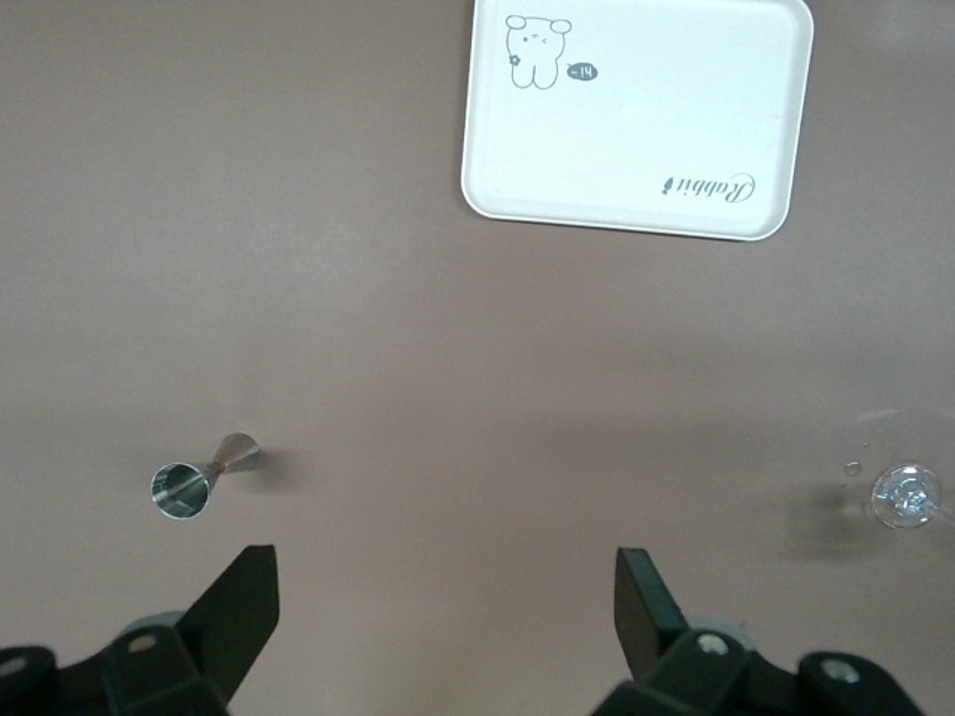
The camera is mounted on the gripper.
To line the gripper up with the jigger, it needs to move 237 millimeters left.
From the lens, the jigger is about 477 millimeters away.
